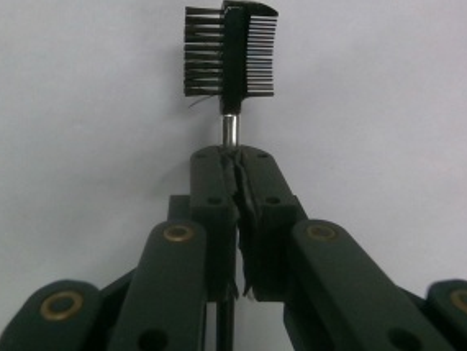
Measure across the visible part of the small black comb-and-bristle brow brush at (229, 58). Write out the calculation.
True size ≈ 3.4 cm
Edges: (226, 146), (232, 0)
Size in the image = √((232 - 226)² + (146 - 0)²) = 146 px
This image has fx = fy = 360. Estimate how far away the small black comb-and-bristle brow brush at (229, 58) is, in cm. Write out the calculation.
Distance = focal length × true size / size in the image = 360 × 3.4 / 146 = 8.4 cm
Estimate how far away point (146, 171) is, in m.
0.114
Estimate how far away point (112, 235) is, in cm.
11.5
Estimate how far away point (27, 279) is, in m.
0.112
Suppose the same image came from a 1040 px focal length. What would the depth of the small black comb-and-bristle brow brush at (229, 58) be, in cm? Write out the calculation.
Distance = focal length × true size / size in the image = 1040 × 3.4 / 146 = 24.2 cm
